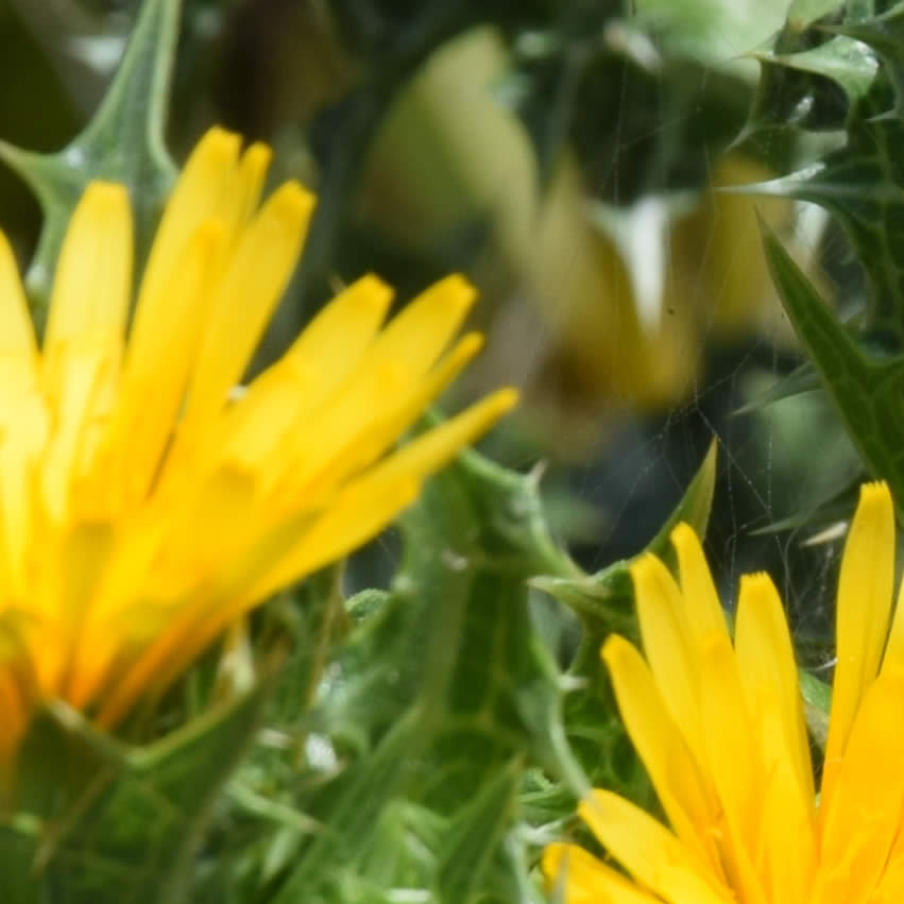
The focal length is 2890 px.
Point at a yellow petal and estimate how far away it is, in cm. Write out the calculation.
Location: (860, 619)
Opposite edges: (823, 820), (881, 483)
Size in pixels = √((881 - 823)² + (820 - 483)²) = 342 px
Actual size ≈ 1.6 cm
Depth = focal length × actual size / size in pixels = 2890 × 1.6 / 342 = 13.5 cm
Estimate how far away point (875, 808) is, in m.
0.129
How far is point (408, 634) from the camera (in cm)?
12.1
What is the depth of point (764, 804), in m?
0.127
